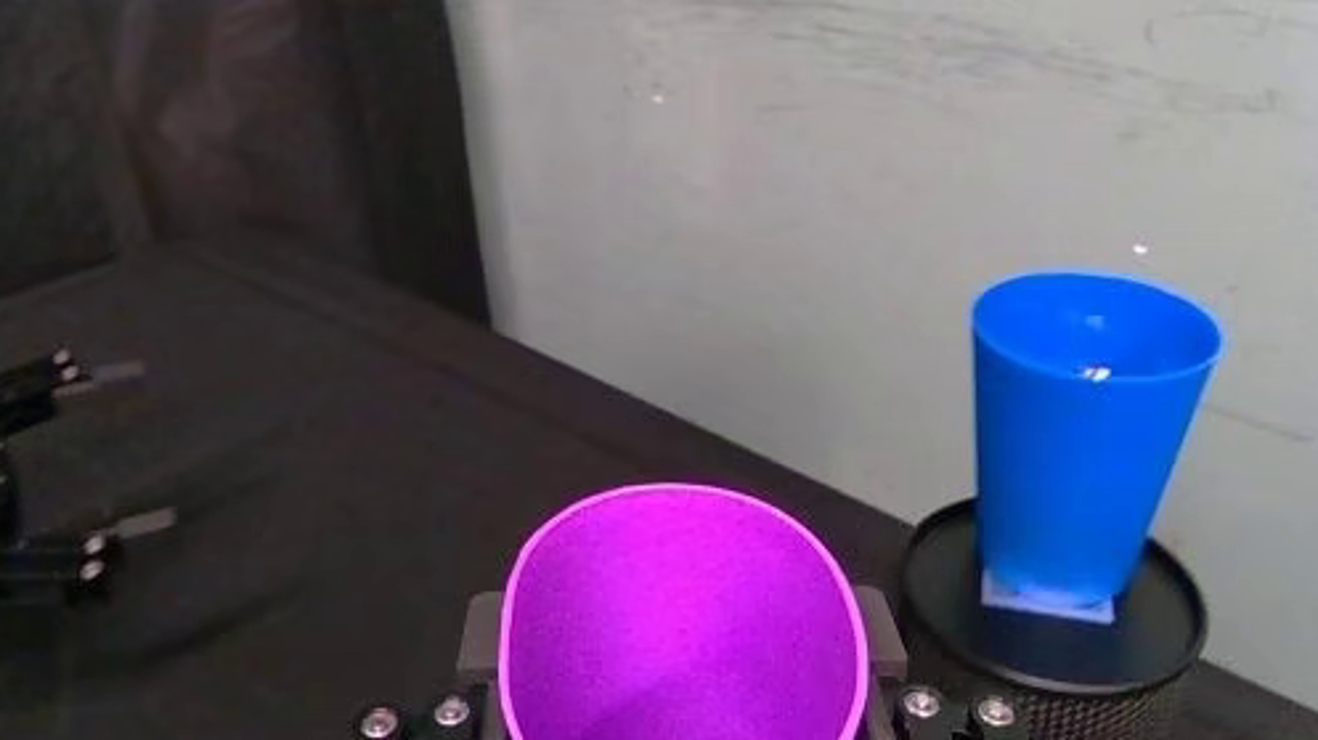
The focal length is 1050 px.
[request] Work out how far the blue cup seen at (x=1046, y=335) is from the camera's viewpoint. Use centimetres.
[reply] 31cm
[request] Before I go further, how long is the blue cup seen at (x=1046, y=335) in centimetres?
[reply] 9cm
